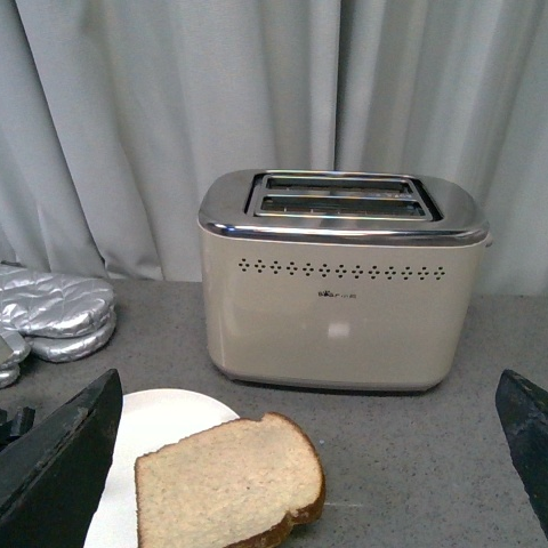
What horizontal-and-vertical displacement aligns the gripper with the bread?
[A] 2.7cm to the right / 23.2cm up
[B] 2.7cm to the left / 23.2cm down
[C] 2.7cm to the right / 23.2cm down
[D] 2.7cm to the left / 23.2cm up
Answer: B
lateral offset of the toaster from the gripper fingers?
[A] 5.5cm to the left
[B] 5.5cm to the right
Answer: B
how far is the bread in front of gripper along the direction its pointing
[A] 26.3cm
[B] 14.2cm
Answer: B
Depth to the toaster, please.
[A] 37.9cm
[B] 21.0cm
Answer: A
